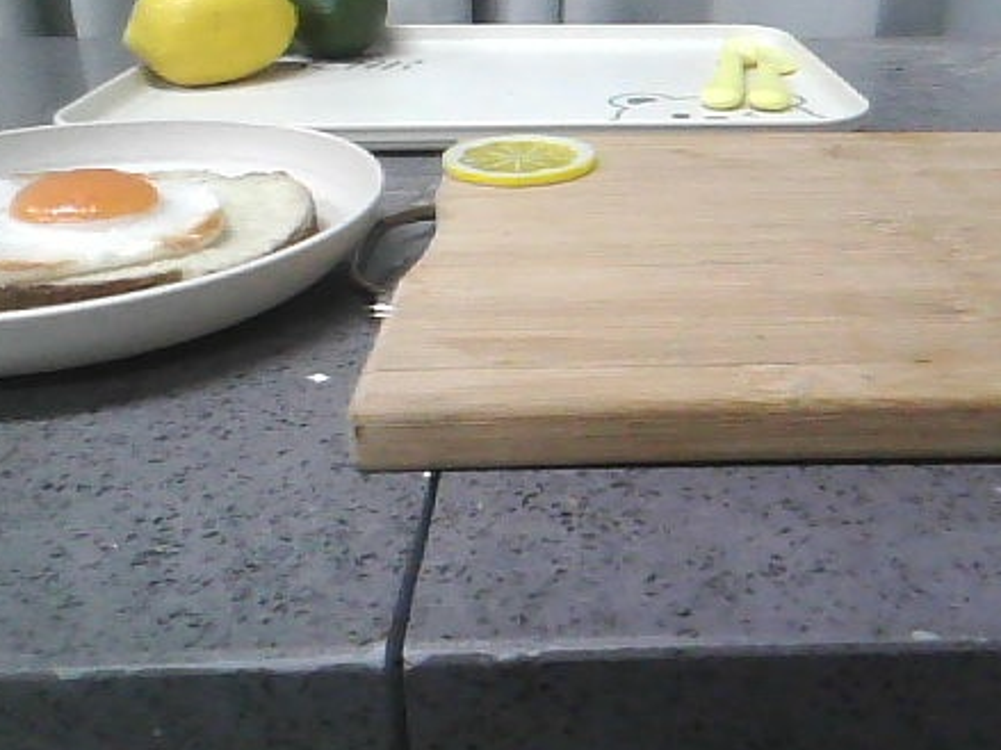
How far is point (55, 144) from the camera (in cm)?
43.3
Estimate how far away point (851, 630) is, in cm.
21.0
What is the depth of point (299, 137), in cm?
42.4
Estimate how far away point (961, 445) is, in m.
0.26
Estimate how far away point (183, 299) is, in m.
0.29
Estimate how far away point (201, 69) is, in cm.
59.8
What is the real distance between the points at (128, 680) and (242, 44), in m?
0.47
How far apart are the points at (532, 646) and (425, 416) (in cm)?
6.8
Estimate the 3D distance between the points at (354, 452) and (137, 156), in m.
0.25
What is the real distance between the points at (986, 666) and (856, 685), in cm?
2.5
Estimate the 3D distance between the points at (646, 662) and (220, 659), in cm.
7.7
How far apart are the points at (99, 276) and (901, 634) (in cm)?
24.2
